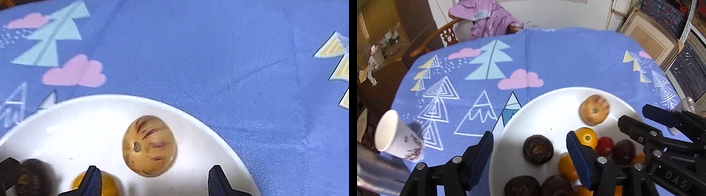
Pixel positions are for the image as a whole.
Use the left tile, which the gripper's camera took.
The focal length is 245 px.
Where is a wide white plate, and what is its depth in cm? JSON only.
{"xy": [75, 124], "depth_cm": 21.3}
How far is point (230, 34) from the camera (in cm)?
28.8
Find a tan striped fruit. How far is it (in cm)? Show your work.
Location: (149, 146)
Edges: (128, 127), (170, 167)
Apparent size = sqrt((170 - 128)^2 + (167 - 127)^2) = 58 px
Actual size ≈ 4.4 cm
Depth = focal length * actual size / apparent size = 245 * 4.4 / 58 = 18.6 cm
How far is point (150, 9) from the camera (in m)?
0.331
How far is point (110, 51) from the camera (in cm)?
29.0
